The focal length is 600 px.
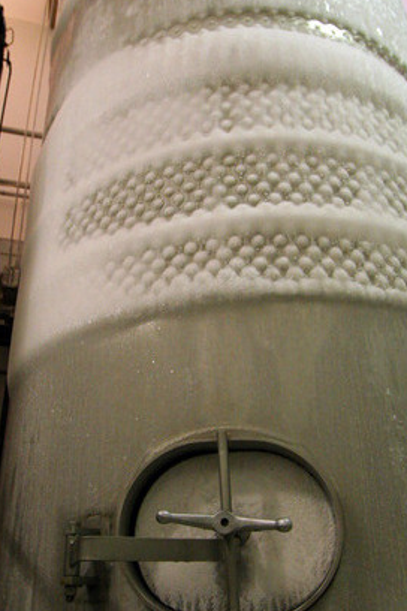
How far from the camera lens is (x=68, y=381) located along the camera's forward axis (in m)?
1.45

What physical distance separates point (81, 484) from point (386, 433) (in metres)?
0.67

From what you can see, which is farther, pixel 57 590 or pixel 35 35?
pixel 35 35

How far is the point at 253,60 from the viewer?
1.67 metres

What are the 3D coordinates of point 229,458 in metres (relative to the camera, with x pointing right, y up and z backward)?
(0.05, -0.32, -1.21)

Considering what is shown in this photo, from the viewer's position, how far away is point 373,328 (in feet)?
4.41

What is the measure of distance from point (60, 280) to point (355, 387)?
826 mm

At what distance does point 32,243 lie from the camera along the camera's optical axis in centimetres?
191

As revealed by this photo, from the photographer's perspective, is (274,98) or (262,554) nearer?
(262,554)

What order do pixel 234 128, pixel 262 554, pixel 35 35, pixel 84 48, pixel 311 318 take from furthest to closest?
1. pixel 35 35
2. pixel 84 48
3. pixel 234 128
4. pixel 311 318
5. pixel 262 554

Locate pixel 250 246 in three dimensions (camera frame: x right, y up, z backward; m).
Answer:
(0.11, 0.13, -1.39)

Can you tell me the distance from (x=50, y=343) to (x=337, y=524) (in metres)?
0.86

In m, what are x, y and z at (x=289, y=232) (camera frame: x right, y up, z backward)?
(0.20, 0.16, -1.40)

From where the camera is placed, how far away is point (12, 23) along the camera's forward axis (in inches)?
181

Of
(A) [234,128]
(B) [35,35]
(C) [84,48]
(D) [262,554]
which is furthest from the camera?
(B) [35,35]

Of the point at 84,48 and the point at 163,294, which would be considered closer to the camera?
the point at 163,294

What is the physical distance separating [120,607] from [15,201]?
3.32 m

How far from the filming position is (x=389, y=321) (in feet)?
4.49

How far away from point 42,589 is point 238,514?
0.50 meters

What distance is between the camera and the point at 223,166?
4.90ft

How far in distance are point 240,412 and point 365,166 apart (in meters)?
0.73

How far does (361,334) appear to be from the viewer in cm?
133

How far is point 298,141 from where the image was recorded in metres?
1.53
